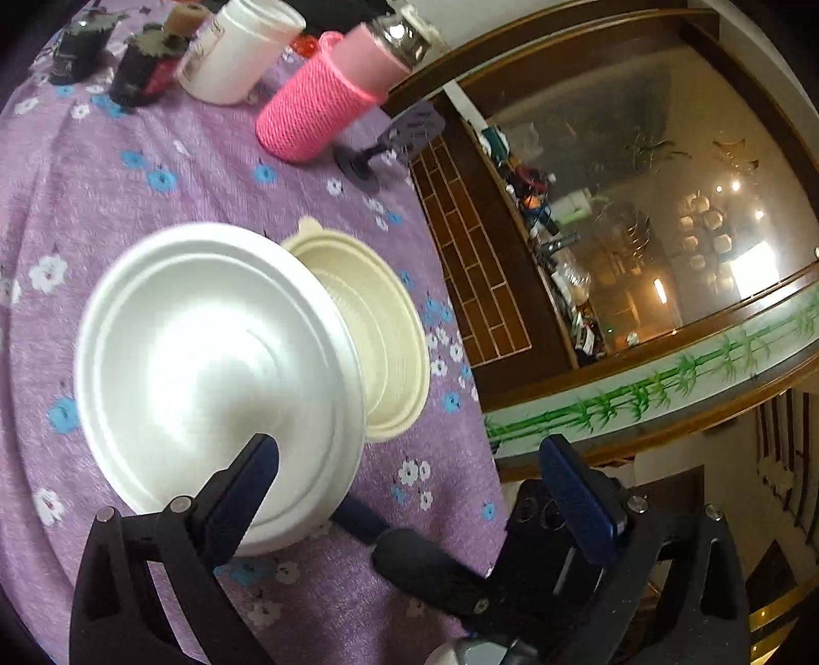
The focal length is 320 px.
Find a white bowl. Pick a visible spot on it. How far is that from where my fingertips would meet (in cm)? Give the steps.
Where the fingertips would meet: at (408, 426), depth ≈ 13.1 cm
White bowl: at (373, 301), depth ≈ 26.1 cm
Forward = object depth - fingertip depth = 26.1 - 13.1 = 13.0 cm
Right of the fingertips ≈ -2.9 cm
Down from the fingertips ≈ -7.1 cm
Distance = √(forward² + right² + down²) = √(13.0² + (-2.9)² + (-7.1)²) = 15.1 cm
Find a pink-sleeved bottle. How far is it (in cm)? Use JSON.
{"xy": [311, 120], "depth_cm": 21.2}
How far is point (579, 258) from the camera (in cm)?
91.7
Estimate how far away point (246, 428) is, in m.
0.14
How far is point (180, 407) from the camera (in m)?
0.12
